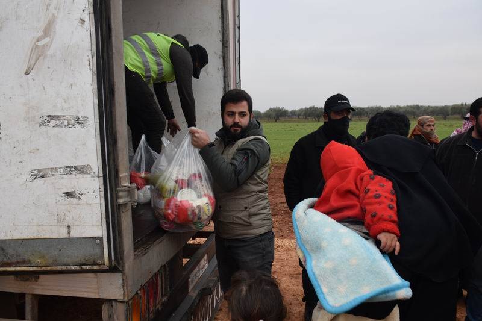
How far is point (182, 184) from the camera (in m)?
2.02
